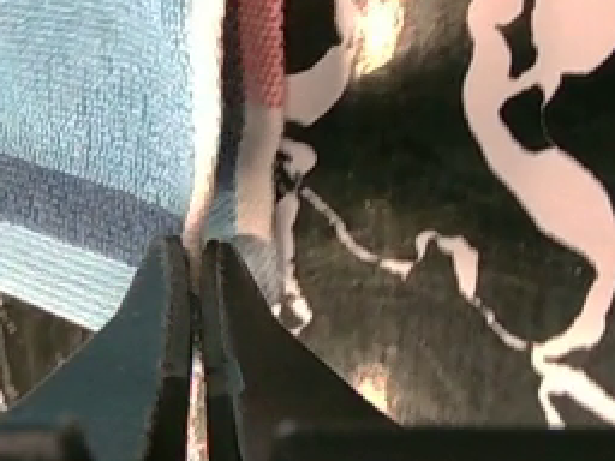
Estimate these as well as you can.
Between pixel (135, 430) and pixel (462, 181), the lens is nearest to pixel (135, 430).
From the viewpoint of this photo, pixel (503, 296) is 15.4 cm away.
The estimated distance from pixel (462, 181) to pixel (503, 296) is 2.0 cm.
